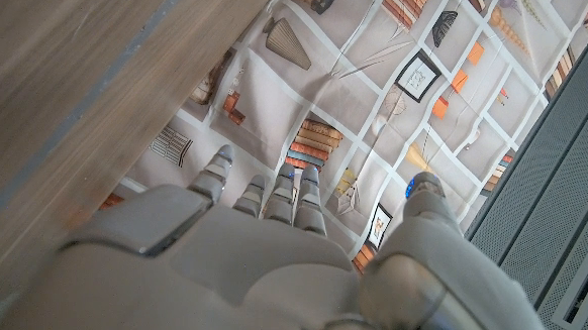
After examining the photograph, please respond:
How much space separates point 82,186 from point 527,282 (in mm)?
1677

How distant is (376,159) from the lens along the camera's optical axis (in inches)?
23.45

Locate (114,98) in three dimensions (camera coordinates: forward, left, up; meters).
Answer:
(0.283, 0.220, 0.076)

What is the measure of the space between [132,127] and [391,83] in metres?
0.61

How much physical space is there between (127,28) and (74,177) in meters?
0.22

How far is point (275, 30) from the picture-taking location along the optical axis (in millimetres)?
529

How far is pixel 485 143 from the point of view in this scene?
0.70 m

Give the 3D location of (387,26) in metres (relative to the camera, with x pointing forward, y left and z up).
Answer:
(0.592, -0.248, 0.338)

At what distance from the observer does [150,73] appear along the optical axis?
31.1cm

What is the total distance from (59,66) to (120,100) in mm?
108

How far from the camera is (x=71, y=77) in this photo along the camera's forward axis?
21.0 centimetres

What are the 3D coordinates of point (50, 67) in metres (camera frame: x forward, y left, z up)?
(0.187, 0.197, 0.073)

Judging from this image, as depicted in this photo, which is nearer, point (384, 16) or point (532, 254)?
point (384, 16)

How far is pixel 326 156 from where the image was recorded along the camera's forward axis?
0.58m

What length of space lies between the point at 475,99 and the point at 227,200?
0.77m

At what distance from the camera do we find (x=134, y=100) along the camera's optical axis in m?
0.33

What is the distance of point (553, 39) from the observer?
0.72m

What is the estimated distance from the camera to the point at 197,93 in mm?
516

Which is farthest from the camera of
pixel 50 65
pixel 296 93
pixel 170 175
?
pixel 296 93

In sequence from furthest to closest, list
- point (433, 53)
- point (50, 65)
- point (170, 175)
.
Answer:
point (433, 53) > point (170, 175) > point (50, 65)

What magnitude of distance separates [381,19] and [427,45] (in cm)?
15.6

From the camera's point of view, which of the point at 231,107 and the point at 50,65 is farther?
the point at 231,107
